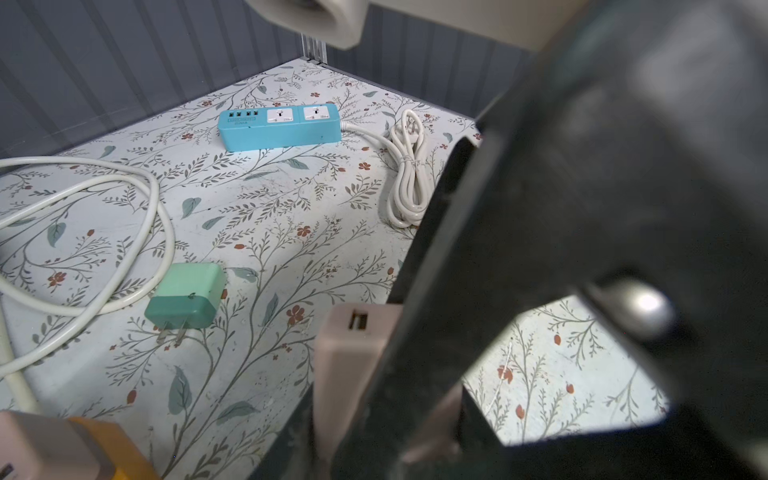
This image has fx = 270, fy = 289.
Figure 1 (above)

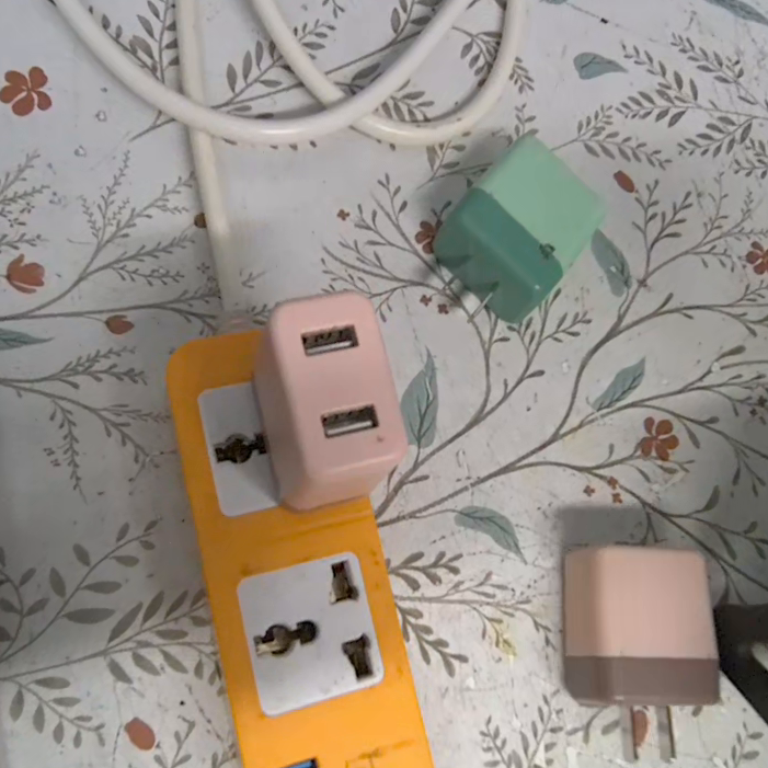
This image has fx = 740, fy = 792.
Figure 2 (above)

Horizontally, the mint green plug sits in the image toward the right.
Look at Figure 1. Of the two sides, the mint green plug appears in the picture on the left.
